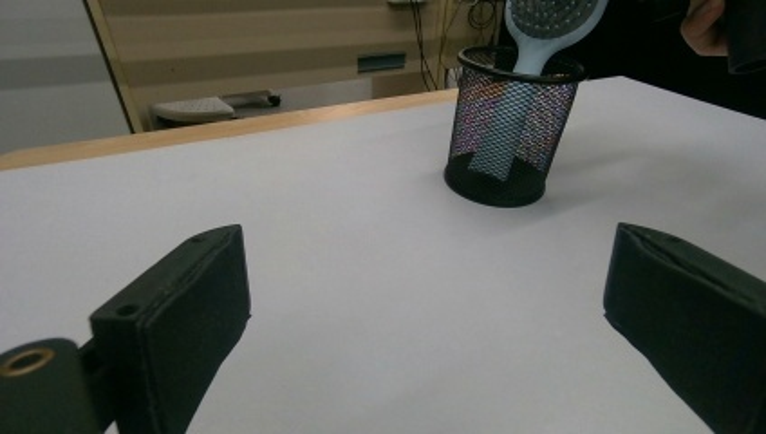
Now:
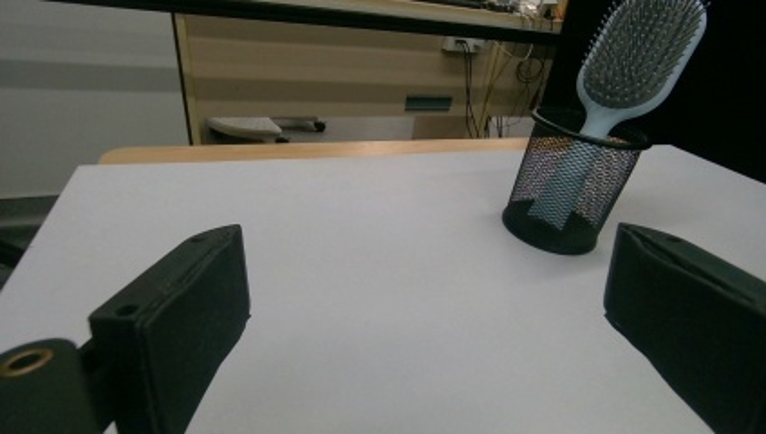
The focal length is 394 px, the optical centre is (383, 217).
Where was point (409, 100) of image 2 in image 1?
[361, 61]
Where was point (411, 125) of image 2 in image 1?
[369, 88]
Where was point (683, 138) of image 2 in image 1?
[637, 68]
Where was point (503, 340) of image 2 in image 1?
[441, 313]
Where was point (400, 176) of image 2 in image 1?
[334, 143]
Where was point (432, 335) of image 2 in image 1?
[363, 318]
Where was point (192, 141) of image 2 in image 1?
[134, 133]
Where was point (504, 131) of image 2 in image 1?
hidden
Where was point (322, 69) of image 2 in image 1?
[262, 38]
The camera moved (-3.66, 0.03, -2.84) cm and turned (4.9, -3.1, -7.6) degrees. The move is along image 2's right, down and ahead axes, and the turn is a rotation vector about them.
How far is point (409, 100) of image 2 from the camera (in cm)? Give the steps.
Same point in image 1: (361, 61)
Lens distortion: small
With the camera's turn undone = (361, 61) rotated by (-4.9, 3.1, 7.6) degrees = (401, 99)
Parallax in x = 401 - 409 = -8 px, too small to triangulate
Depth ≈ 158.0 cm
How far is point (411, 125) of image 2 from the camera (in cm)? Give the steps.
Same point in image 1: (369, 88)
Lens distortion: small
With the camera's turn undone = (369, 88) rotated by (-4.9, 3.1, 7.6) degrees = (405, 125)
Parallax in x = 405 - 411 = -6 px, too small to triangulate
Depth ≈ 234.5 cm
